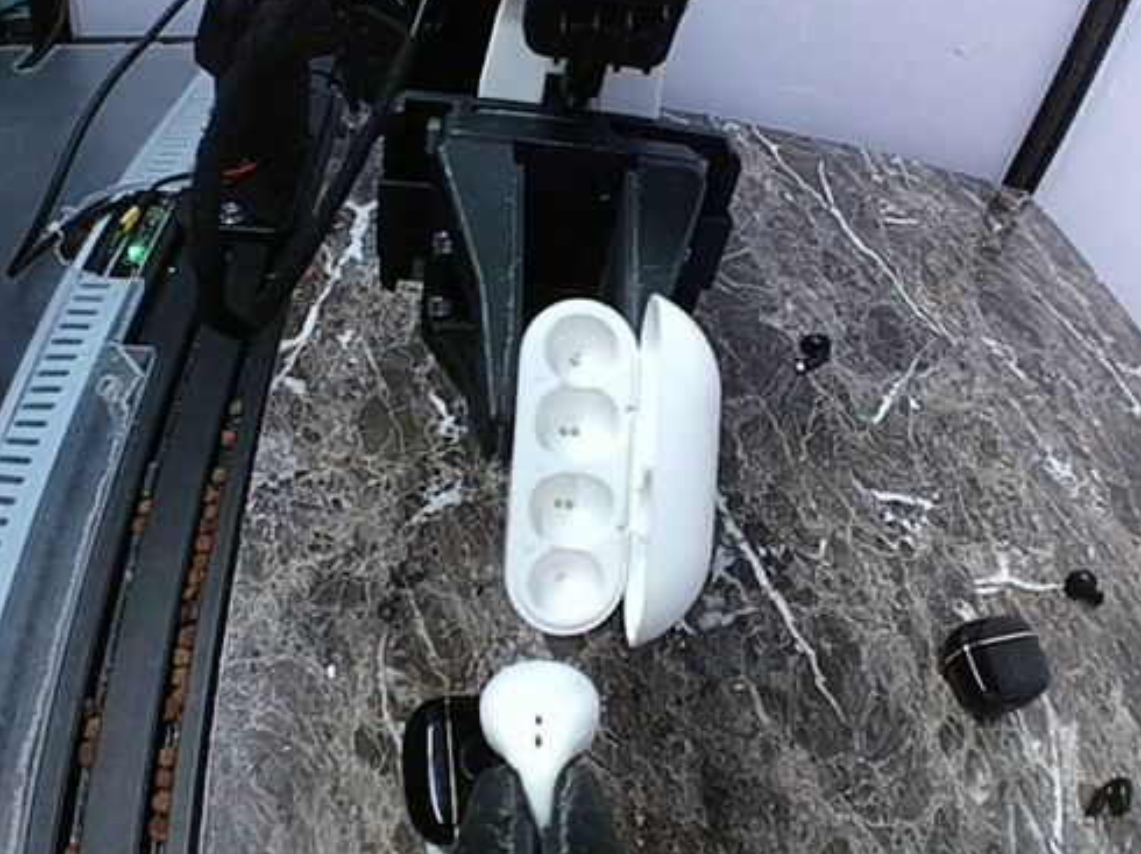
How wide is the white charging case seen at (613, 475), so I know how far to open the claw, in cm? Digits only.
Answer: 3.9
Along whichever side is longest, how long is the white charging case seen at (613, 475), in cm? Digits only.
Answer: 5.8
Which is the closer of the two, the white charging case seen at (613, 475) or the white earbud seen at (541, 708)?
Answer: white earbud
